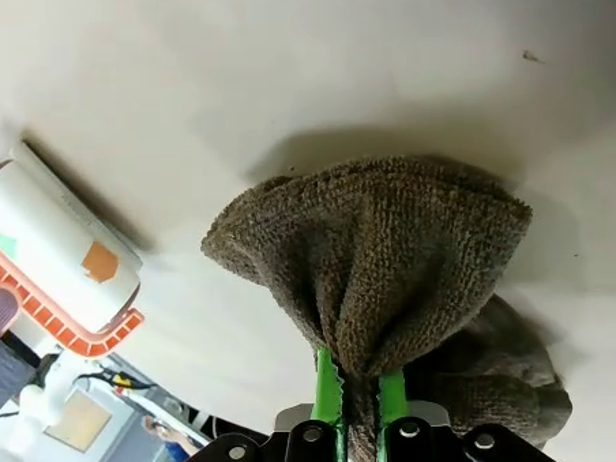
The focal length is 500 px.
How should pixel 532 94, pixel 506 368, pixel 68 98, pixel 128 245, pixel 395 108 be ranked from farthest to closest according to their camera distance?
pixel 128 245
pixel 68 98
pixel 506 368
pixel 395 108
pixel 532 94

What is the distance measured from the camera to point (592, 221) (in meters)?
0.116

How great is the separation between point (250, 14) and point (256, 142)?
0.159ft

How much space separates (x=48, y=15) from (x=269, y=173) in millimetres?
103

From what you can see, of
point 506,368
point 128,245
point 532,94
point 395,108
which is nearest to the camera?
point 532,94

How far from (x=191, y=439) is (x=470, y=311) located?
7.589 ft

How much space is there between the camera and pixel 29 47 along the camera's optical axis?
177mm

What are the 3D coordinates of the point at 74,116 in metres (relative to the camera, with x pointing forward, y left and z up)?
(0.205, 0.106, 0.053)

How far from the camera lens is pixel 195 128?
169 millimetres

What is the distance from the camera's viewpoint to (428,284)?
119mm

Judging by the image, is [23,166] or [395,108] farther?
[23,166]

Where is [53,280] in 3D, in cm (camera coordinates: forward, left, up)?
(23.7, 13.3, -2.6)

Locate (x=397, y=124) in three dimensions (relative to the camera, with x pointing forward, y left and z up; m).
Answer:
(0.126, -0.023, 0.027)

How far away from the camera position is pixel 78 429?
2641mm

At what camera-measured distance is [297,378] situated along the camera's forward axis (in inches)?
13.45

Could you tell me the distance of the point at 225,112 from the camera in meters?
0.155

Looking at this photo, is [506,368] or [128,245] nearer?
[506,368]

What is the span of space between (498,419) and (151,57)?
0.156 meters

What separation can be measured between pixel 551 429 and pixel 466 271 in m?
0.082

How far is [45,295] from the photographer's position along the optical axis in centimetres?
24.1

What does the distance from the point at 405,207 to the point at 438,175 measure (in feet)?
0.038

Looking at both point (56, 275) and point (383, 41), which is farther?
point (56, 275)

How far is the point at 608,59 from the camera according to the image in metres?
0.083
